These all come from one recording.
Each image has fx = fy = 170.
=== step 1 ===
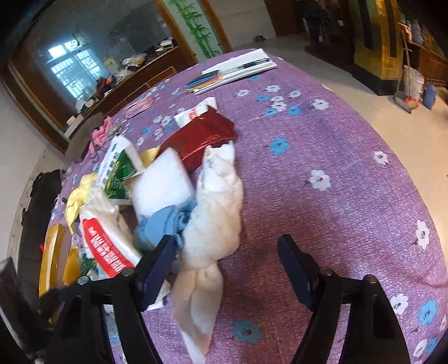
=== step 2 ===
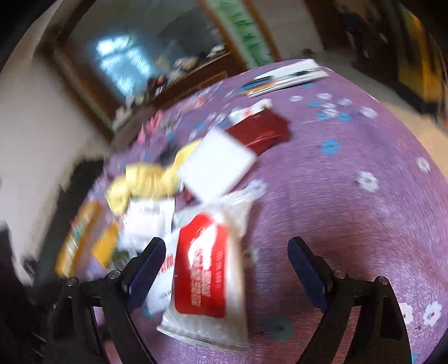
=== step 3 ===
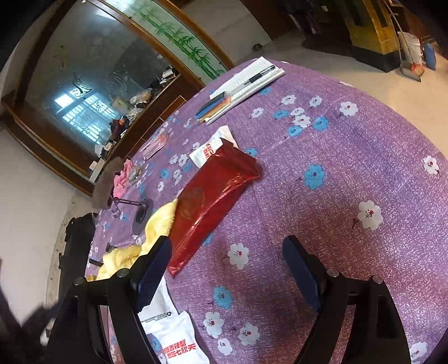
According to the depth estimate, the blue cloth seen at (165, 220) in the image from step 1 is 13.6 centimeters from the camera.
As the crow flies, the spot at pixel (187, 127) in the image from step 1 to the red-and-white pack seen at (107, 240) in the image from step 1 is 17.2 centimeters.
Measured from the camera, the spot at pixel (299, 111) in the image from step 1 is 19.6 centimeters away.
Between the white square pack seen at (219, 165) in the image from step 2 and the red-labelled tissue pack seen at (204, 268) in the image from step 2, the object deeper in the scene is the white square pack.
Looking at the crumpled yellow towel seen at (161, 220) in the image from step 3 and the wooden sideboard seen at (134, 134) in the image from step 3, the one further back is the wooden sideboard.
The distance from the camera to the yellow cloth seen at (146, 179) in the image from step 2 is 20.8 centimeters.
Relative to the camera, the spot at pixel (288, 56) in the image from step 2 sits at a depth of 271.4 centimeters.
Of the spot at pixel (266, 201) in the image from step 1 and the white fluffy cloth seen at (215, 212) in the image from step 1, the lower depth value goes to the white fluffy cloth seen at (215, 212) in the image from step 1.
